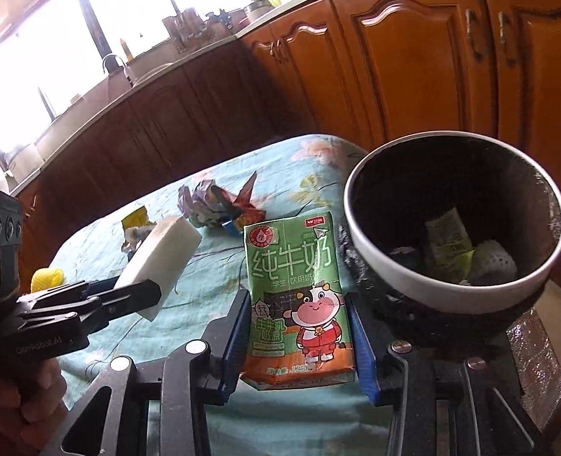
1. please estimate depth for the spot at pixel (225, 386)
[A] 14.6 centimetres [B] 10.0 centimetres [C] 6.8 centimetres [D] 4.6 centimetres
[C]
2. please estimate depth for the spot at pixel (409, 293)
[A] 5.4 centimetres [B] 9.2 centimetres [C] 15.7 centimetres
[C]
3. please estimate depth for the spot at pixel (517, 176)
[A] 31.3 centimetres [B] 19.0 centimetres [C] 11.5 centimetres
[B]
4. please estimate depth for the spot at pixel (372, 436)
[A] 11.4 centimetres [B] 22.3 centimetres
[A]
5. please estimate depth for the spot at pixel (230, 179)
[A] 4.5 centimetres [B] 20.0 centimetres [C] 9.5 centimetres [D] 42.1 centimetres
[D]
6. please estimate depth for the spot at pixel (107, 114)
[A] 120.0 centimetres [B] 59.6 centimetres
[A]
